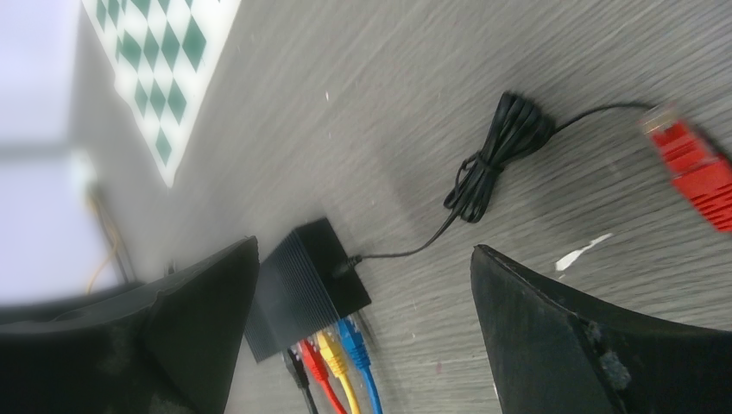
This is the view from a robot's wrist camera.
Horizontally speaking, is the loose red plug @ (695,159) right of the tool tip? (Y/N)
Y
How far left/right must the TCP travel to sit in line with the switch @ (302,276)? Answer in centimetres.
The sideways correction needed to align the end effector with the switch @ (302,276) is 4.0 cm left.
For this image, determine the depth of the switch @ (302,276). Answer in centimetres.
The distance between the lens and the switch @ (302,276) is 24.5 cm.
